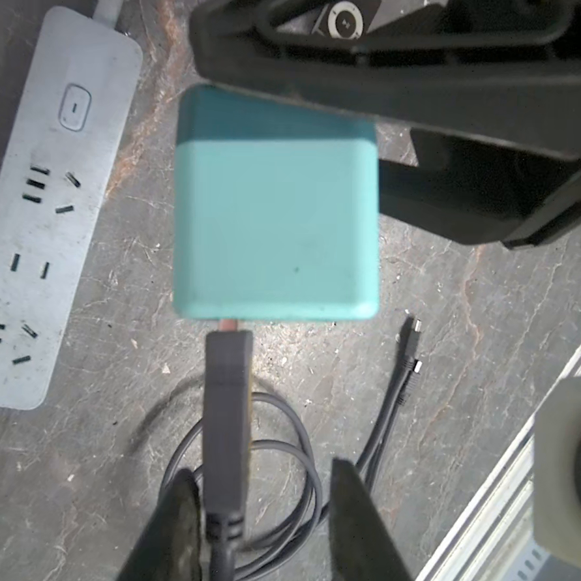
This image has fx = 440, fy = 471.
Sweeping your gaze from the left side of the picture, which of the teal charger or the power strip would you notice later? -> the teal charger
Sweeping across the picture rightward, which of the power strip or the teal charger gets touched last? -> the teal charger
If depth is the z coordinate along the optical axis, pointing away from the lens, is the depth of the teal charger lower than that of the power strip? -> yes
